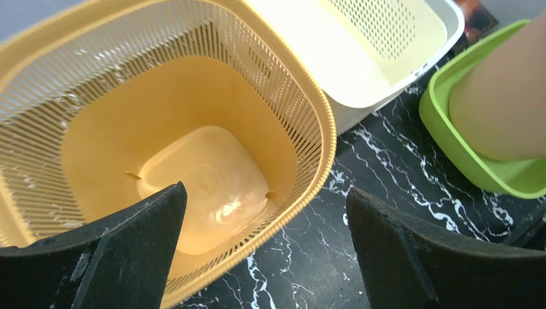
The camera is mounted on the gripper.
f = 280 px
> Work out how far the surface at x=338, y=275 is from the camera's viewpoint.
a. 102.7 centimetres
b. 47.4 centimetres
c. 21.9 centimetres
b
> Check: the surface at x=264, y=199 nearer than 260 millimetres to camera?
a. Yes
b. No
b
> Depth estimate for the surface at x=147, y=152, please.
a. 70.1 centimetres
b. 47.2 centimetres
b
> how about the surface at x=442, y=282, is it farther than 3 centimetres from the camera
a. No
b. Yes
b
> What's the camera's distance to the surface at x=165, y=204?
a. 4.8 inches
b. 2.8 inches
a
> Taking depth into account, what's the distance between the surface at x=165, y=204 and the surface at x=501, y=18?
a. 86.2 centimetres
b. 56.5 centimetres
a
